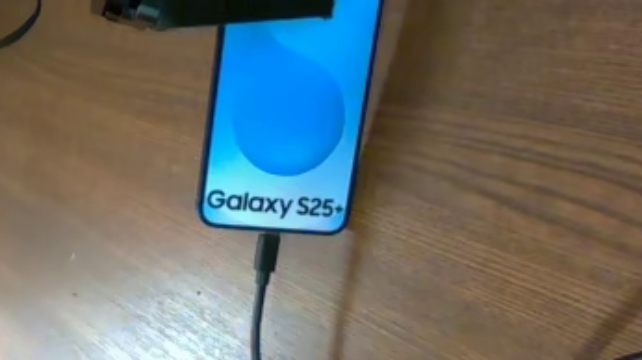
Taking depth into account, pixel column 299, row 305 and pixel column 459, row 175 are 107mm apart.
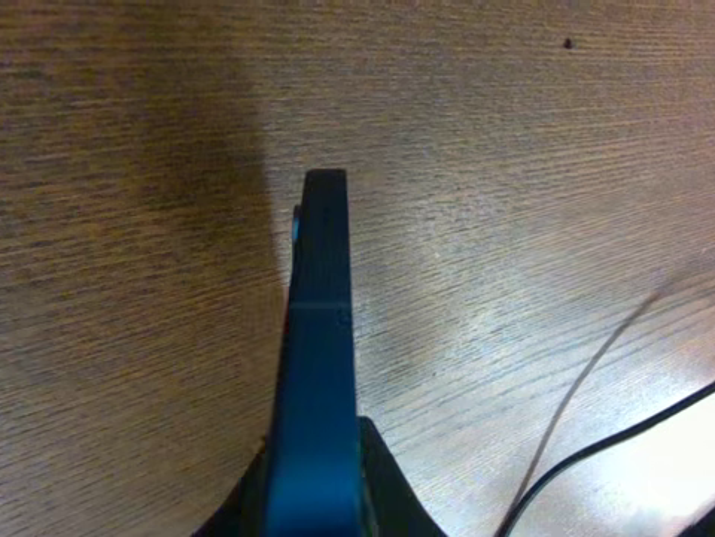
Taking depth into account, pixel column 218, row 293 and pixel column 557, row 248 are 127mm apart.
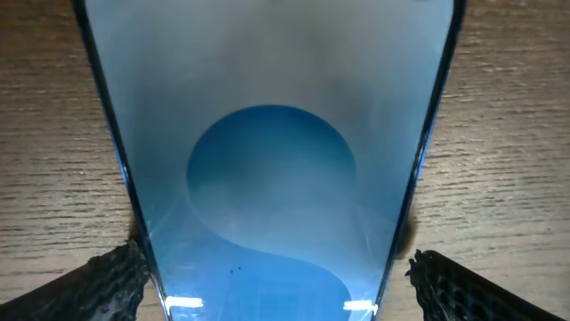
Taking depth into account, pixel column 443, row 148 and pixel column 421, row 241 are 36mm apart.
